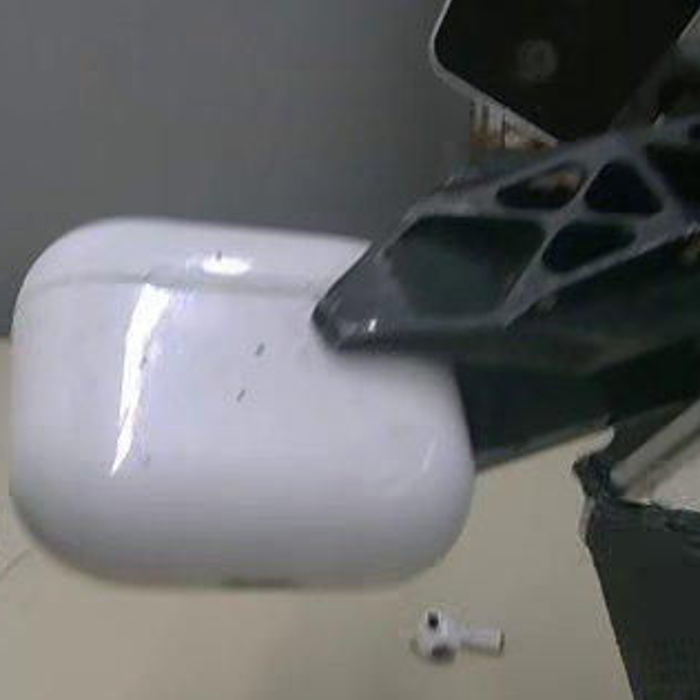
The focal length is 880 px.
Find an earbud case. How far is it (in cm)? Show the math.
Location: (222, 439)
Opposite edges: (12, 401), (461, 407)
Size in pixels = sqrt((461 - 12)^2 + (407 - 401)^2) = 449 px
Physical size ≈ 4.9 cm
Distance = focal length * physical size / size in pixels = 880 * 4.9 / 449 = 9.6 cm
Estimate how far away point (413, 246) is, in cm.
9.9
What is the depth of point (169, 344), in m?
0.096
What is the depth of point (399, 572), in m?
0.098
